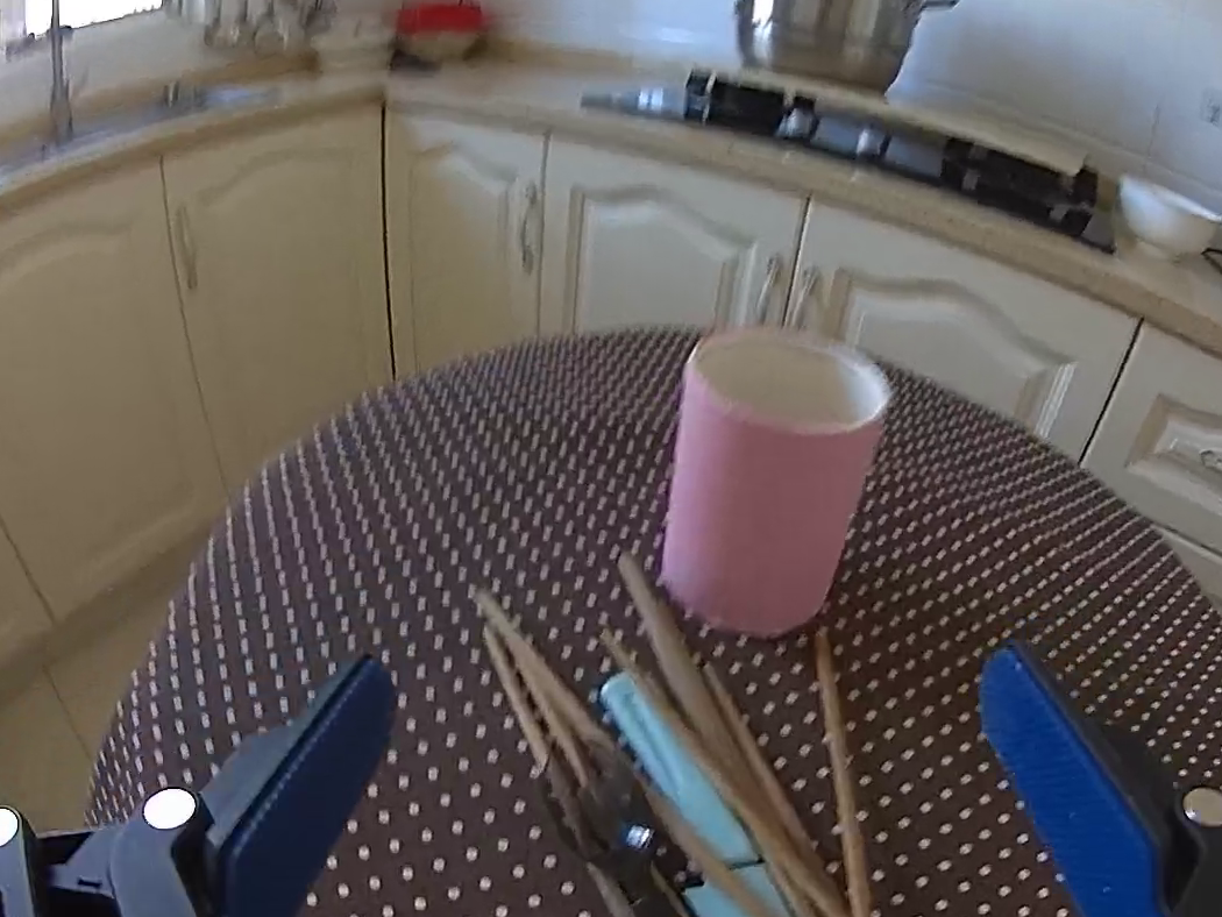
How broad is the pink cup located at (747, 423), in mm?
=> It measures about 81 millimeters.
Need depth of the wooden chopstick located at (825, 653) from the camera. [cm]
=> 31.1 centimeters or so.
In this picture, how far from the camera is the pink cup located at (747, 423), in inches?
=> That's 10.8 inches.
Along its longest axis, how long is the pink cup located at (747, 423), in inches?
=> around 5.5 inches
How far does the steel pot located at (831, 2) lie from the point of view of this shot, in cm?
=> Estimated at 87.8 centimeters.
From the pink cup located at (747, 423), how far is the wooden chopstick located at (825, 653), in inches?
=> roughly 4.5 inches
